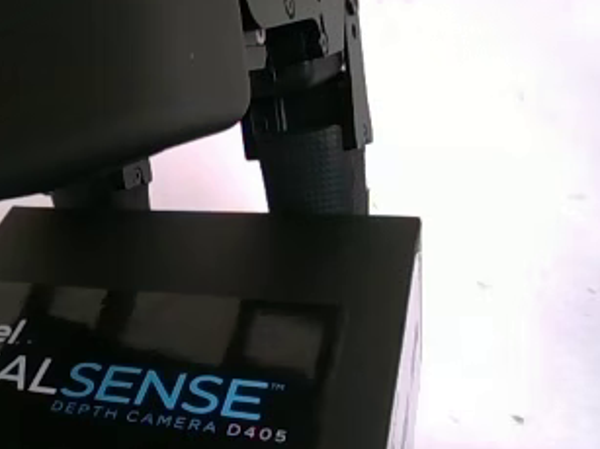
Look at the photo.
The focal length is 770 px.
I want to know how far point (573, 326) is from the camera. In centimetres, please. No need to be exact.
27
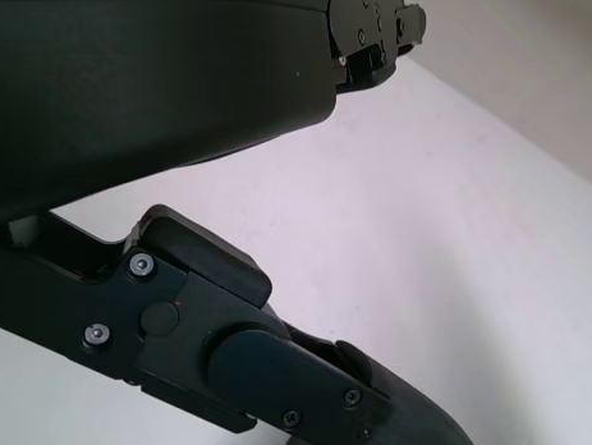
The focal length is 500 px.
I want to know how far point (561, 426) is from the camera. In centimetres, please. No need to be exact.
35
